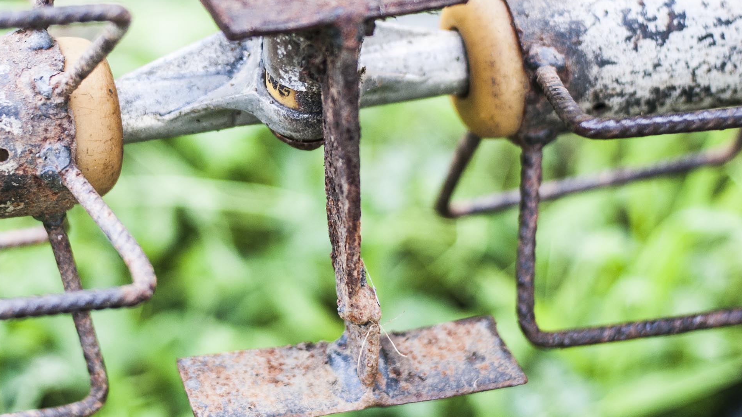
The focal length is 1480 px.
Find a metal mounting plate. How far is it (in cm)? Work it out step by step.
Location: (340, 379)
Opposite edges: (191, 395), (508, 356)
Size in the image = √((508 − 191)² + (395 − 356)²) = 319 px
Real size ≈ 8.9 cm
Depth = focal length × real size / size in the image = 1480 × 8.9 / 319 = 41.3 cm
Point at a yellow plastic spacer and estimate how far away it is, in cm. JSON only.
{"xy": [489, 63], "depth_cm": 41.6}
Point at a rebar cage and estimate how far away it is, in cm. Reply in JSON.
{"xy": [44, 160], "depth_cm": 39.2}
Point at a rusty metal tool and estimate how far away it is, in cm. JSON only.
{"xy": [274, 53], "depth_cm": 40.4}
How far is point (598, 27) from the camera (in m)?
0.417
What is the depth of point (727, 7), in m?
0.421
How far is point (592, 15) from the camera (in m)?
0.418
